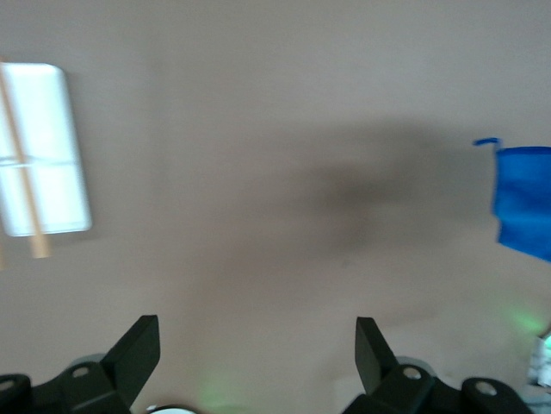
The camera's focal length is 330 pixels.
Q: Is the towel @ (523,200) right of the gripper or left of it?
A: Right.
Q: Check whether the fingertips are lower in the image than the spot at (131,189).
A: Yes.
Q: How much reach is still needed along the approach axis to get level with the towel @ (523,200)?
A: 27.8 centimetres.
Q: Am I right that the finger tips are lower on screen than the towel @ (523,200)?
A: Yes.
